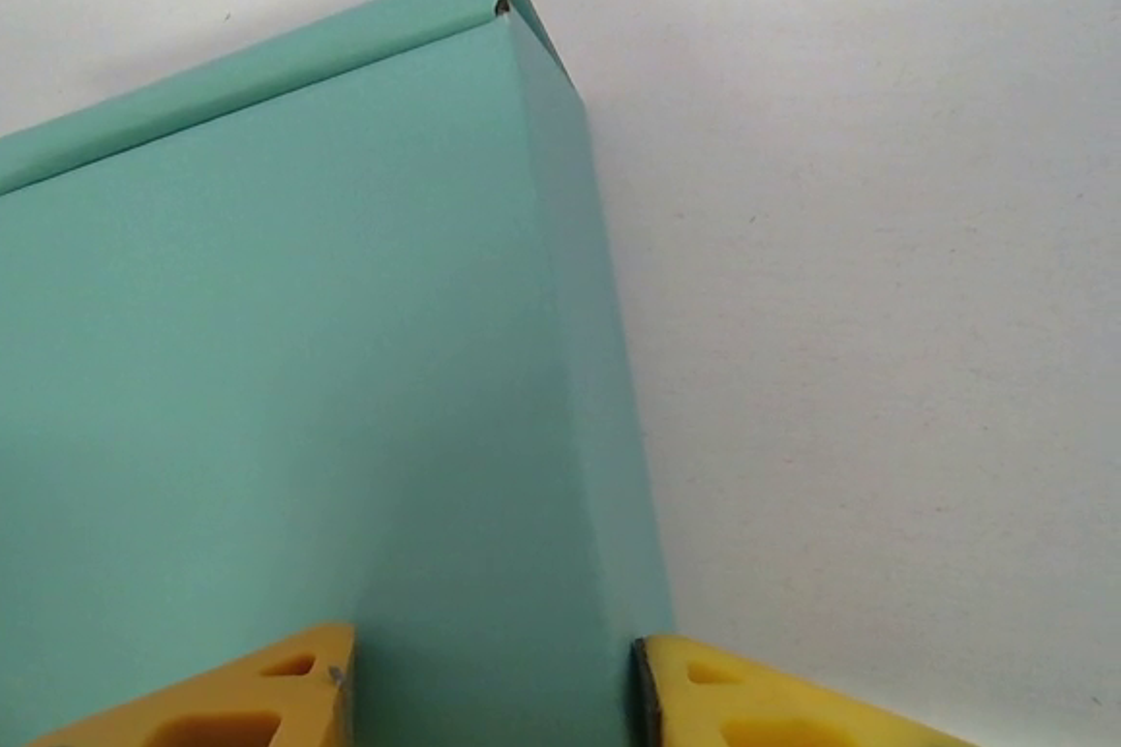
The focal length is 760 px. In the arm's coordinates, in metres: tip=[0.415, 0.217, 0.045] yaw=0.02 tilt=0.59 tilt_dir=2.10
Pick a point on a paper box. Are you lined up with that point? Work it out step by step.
Paper box: pixel (270, 318)
Going straight down, the gripper lands at: (513, 681)
Offset right in the picture ≈ -0.029 m
Offset up in the picture ≈ 0.046 m
Picture right, in the arm's axes = (cos(yaw), sin(yaw)) = (cos(0.02), sin(0.02)) = (1.000, 0.020)
Picture up, in the arm's axes = (-sin(yaw), cos(yaw)) = (-0.020, 1.000)
Move = offset right × picture right + offset up × picture up = -0.029 × (1.000, 0.020) + 0.046 × (-0.020, 1.000) = (-0.030, 0.045) m
Goal = tip + move = (0.415, 0.217) + (-0.030, 0.045) = (0.385, 0.262) m
Distance to move = √((-0.030)² + 0.045²) = 0.054 m
Lined up (within 0.02 m)? 0.054 ≥ 0.02, so no
